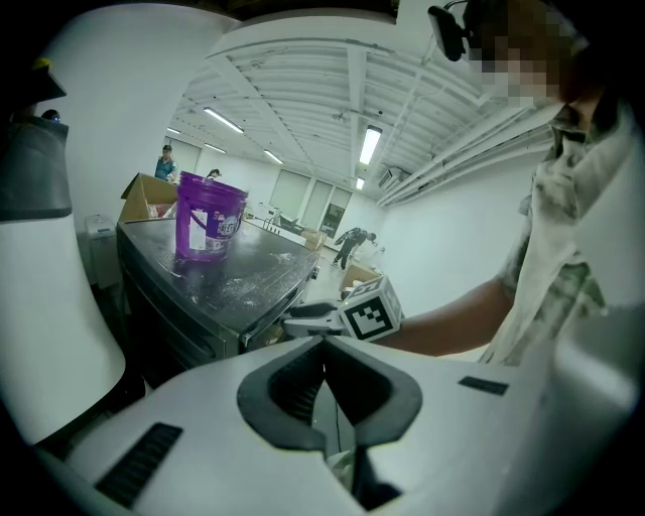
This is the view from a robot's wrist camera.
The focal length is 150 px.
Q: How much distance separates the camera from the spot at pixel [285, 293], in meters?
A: roughly 0.327 meters
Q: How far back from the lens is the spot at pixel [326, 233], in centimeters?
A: roughly 536.5 centimeters
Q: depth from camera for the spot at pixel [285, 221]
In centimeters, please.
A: roughly 553.0 centimeters
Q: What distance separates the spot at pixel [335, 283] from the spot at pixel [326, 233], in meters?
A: roughly 2.391 meters
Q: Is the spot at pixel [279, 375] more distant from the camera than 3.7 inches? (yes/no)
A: no
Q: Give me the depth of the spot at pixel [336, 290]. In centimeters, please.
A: roughly 323.2 centimeters
